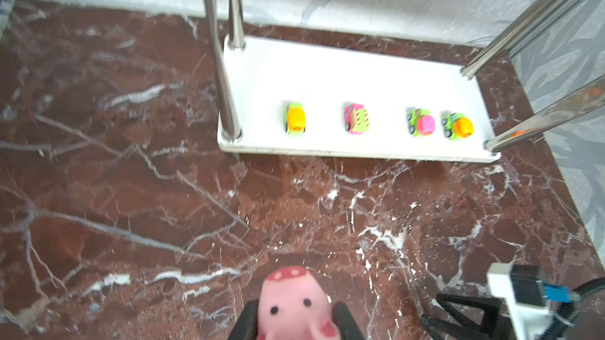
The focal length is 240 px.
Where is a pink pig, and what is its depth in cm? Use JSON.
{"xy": [298, 336], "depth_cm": 7.4}
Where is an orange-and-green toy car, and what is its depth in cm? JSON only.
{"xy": [296, 121], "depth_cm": 34.0}
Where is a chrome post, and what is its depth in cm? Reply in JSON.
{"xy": [540, 124], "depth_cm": 36.0}
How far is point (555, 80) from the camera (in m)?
0.601
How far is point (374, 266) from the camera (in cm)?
39.8
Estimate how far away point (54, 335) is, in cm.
29.4
